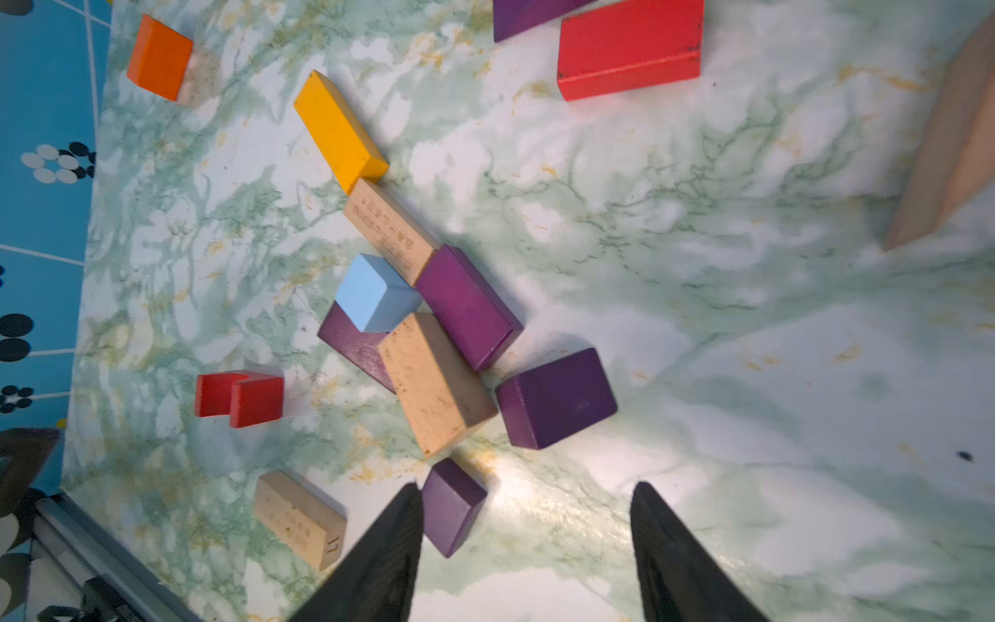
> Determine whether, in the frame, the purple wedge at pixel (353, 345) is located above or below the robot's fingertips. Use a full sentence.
In the frame, the purple wedge at pixel (353, 345) is above the robot's fingertips.
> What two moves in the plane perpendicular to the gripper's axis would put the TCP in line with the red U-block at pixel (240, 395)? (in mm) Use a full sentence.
The in-plane displacement from the gripper axis to the red U-block at pixel (240, 395) amounts to 185 mm left and 65 mm down.
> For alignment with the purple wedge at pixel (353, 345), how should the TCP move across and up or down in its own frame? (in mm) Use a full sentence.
The sideways and vertical offset from the gripper's axis to the purple wedge at pixel (353, 345) is 98 mm left and 23 mm down.
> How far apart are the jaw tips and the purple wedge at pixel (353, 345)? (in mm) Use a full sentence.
The purple wedge at pixel (353, 345) sits 148 mm from the gripper's fingertips.
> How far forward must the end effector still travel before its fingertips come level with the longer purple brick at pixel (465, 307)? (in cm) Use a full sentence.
Projected onto the approach axis, the distance from the fingertips to the longer purple brick at pixel (465, 307) comes to 9.5 cm.
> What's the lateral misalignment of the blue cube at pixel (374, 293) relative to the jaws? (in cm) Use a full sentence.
The sideways correction needed to align the end effector with the blue cube at pixel (374, 293) is 7.6 cm left.
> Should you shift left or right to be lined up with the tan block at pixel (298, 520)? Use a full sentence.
With the gripper as reference, the tan block at pixel (298, 520) sits to the left.
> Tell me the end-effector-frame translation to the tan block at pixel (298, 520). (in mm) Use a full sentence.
Measured from the fingertips in gripper coordinates, the tan block at pixel (298, 520) lies 138 mm left, 122 mm down and 75 mm forward.
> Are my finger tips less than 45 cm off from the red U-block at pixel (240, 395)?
Yep
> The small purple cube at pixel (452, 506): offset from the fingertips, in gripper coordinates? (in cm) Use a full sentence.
In the end effector's own frame, reaching the small purple cube at pixel (452, 506) takes a move of 3.3 cm left, 7.2 cm down and 4.9 cm forward.
